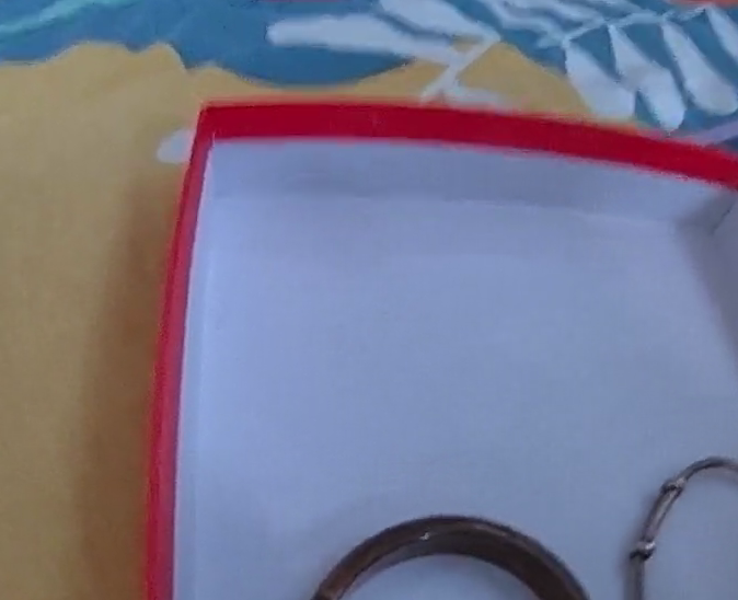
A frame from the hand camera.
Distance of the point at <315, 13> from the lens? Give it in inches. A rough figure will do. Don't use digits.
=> thirteen inches
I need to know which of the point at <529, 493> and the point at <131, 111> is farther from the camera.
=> the point at <131, 111>
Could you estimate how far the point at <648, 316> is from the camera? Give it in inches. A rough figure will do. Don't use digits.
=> nine inches
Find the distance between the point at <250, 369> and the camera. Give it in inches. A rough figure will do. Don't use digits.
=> seven inches
